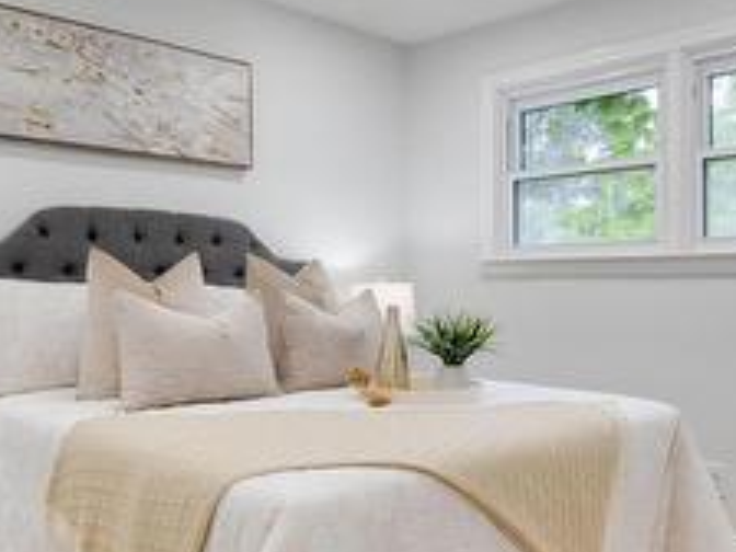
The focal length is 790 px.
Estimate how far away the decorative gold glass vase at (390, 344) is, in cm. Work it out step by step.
Edges: (388, 307), (393, 392)
Actual size ≈ 27.9 cm
Size in the image = √((393 - 388)² + (392 - 307)²) = 85 px
Depth = focal length × actual size / size in the image = 790 × 27.9 / 85 = 259.3 cm
